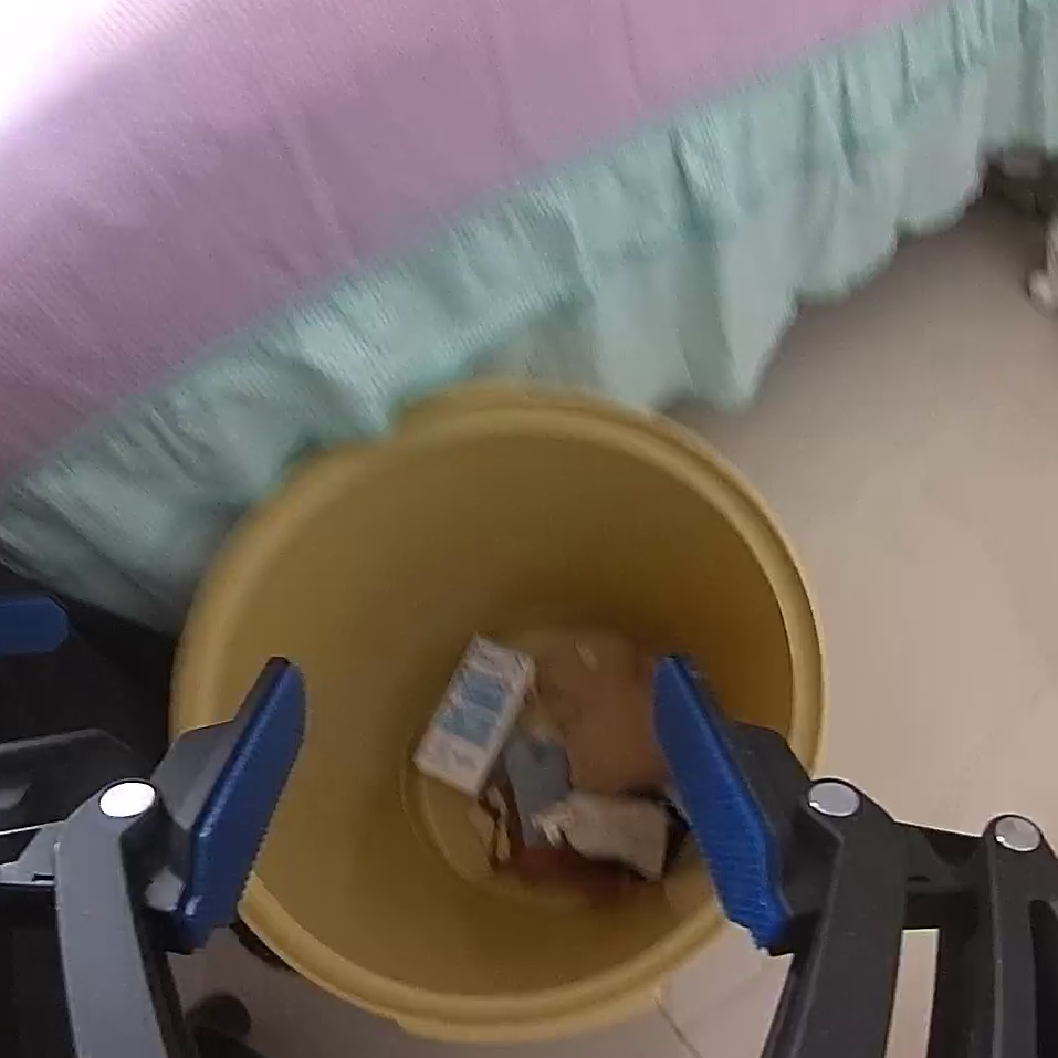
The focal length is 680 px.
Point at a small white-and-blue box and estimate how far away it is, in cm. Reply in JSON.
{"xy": [479, 715], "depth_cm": 48.3}
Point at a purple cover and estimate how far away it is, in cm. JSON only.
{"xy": [479, 63], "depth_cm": 22.8}
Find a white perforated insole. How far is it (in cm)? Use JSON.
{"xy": [606, 826], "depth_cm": 40.4}
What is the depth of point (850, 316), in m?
0.617
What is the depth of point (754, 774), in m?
0.080
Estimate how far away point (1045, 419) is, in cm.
49.9
